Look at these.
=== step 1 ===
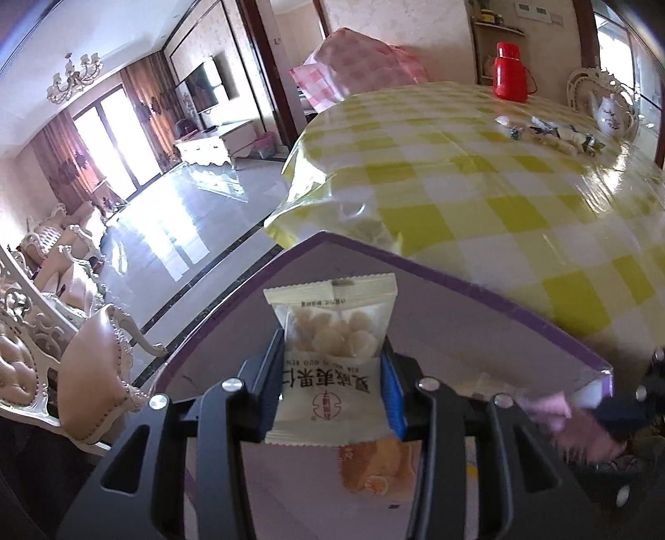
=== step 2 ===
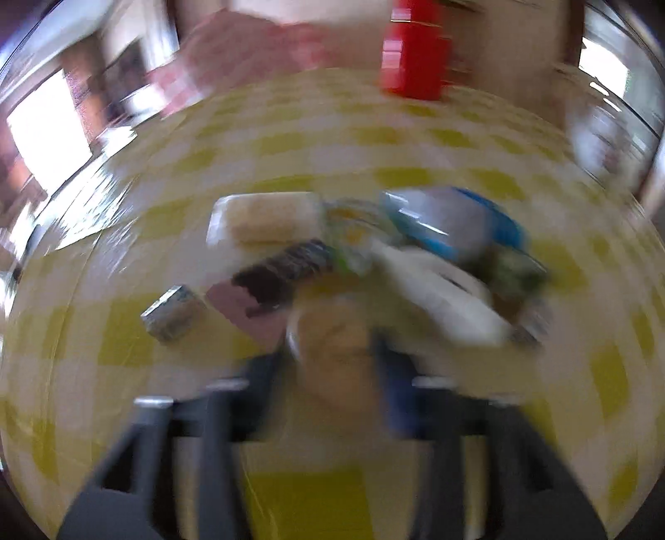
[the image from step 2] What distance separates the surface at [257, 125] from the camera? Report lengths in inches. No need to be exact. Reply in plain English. The surface at [257, 125] has a depth from the camera of 13 in.
